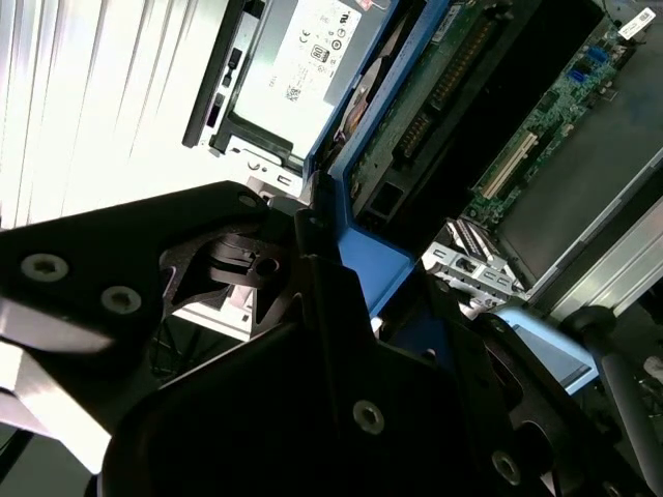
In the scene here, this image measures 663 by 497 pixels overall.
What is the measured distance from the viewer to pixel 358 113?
0.622ft

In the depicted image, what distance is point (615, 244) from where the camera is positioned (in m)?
0.349

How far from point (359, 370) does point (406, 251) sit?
65 millimetres

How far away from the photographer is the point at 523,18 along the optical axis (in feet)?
0.337

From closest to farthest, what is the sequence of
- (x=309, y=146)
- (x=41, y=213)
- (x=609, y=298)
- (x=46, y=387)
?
(x=46, y=387)
(x=309, y=146)
(x=41, y=213)
(x=609, y=298)

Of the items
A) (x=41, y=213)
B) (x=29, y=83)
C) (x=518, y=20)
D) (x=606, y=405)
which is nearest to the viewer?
(x=518, y=20)

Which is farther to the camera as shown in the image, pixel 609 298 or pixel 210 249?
pixel 609 298

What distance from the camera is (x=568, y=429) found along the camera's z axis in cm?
9.4

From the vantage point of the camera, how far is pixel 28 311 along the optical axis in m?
0.061

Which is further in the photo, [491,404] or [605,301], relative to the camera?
[605,301]

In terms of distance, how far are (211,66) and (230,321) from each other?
423 millimetres

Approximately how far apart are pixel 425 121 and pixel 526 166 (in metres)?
0.410

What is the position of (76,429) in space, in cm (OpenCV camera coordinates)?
(-4.1, 3.0, 6.5)

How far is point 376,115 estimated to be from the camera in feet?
0.495

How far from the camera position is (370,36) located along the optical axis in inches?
11.25

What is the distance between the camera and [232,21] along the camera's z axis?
0.271m

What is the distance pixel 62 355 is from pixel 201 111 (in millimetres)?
267

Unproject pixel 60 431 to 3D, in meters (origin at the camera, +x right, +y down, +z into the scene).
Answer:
(-0.046, 0.031, 0.069)

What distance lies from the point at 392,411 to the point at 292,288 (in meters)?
0.040

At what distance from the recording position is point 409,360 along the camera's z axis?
90 mm

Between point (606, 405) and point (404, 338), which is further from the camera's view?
point (606, 405)

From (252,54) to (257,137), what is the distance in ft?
0.195

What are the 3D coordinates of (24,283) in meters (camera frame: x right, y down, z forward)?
(-0.047, 0.006, 0.063)
